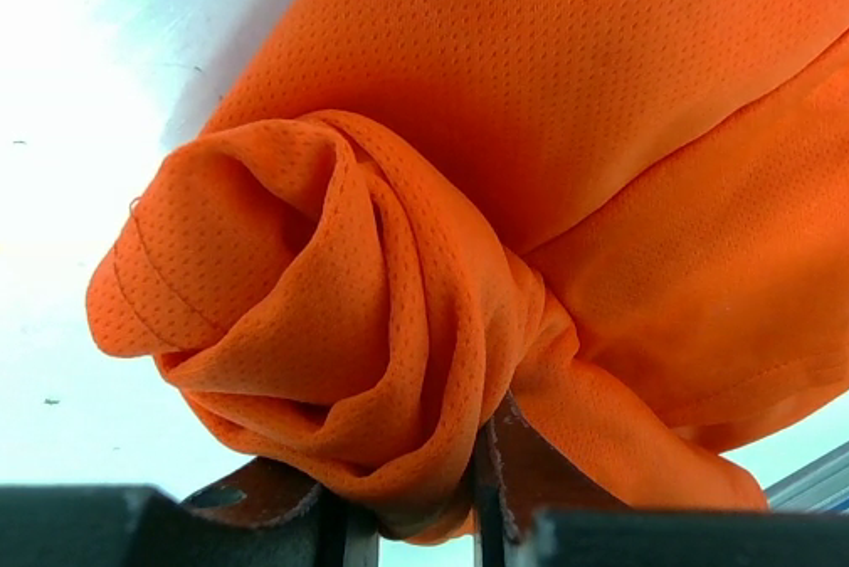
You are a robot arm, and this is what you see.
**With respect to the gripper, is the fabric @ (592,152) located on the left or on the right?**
right

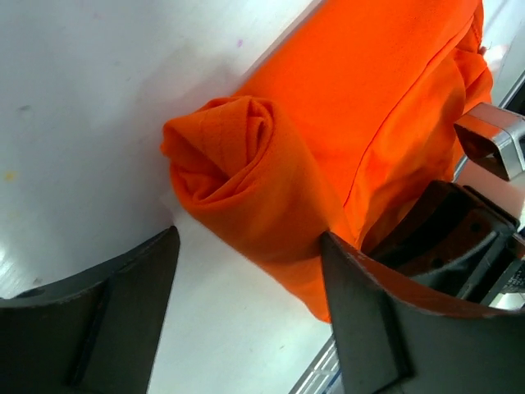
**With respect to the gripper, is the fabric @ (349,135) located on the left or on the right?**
right

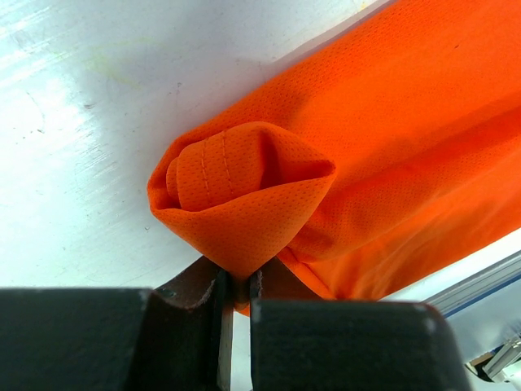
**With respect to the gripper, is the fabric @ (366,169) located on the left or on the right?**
right

